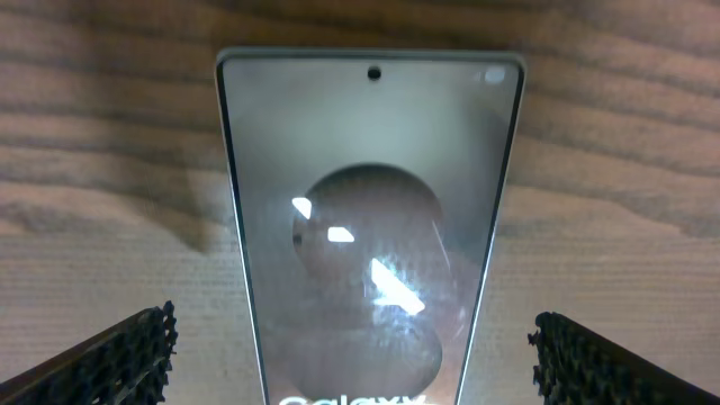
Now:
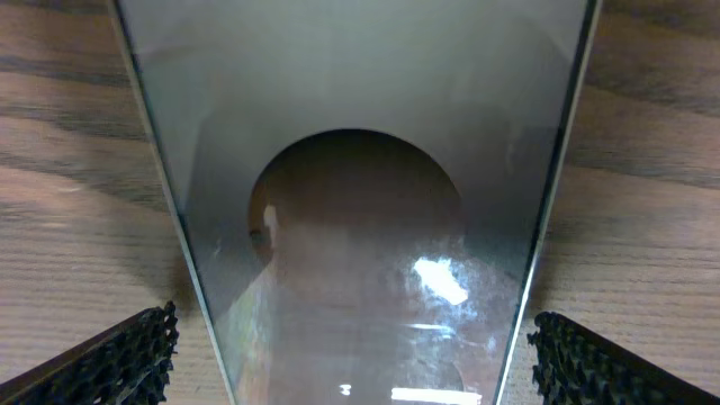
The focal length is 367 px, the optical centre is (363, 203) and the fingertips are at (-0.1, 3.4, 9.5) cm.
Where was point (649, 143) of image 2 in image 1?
[559, 171]
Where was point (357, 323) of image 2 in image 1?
[365, 302]
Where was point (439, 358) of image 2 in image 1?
[424, 327]
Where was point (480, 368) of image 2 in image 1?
[454, 334]
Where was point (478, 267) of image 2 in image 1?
[453, 256]
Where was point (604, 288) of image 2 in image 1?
[536, 271]
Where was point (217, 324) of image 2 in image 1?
[257, 309]
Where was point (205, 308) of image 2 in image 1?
[248, 297]
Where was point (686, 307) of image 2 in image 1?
[592, 283]
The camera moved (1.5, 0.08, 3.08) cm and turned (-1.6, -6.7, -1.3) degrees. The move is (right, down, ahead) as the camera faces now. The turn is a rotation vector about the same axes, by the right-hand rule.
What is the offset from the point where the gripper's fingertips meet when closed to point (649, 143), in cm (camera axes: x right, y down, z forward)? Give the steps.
In image 1: (559, 171)
Lens distortion: small, but the point shifts too little to triangulate reliably
Estimated depth ~ 7.6 cm
Right of the camera = (x - centre x) * depth / focal length = (649 - 363) * 7.6 / 367 = 5.9 cm
Down from the camera = (y - centre y) * depth / focal length = (143 - 203) * 7.6 / 367 = -1.2 cm
Offset = (right, down, depth) - fingertips = (5.9, -1.2, 7.6) - (-0.1, 3.4, 9.5) = (6.0, -4.6, -1.9) cm
If I closed now, would that point be between the fingertips? no
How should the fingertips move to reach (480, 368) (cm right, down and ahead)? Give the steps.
In image 1: (454, 334)
Lens distortion: small
Without the rotation = (454, 334) rotated by (1.6, 6.7, 1.3) degrees = (497, 330)
Parallax in y = 330 - 368 = -38 px
Pixels from centre = 330 - 203 = 127 px
Depth = (focal length * move down - pixels from centre * move ahead) / parallax = (367 * 0.08 - 127 * 3.08) / (-38) = (29.36 - 391.16) / (-38) = -361.8 / (-38) = 9.5 cm
Right of the camera = (x - centre x) * depth / focal length = (480 - 363) * 9.5 / 367 = 3.0 cm
Down from the camera = (y - centre y) * depth / focal length = (368 - 203) * 9.5 / 367 = 4.3 cm
Offset = (right, down, depth) - fingertips = (3.0, 4.3, 9.5) - (-0.1, 3.4, 9.5) = (3.1, 0.9, 0.0) cm
If I closed now, would that point be between the fingertips? maybe
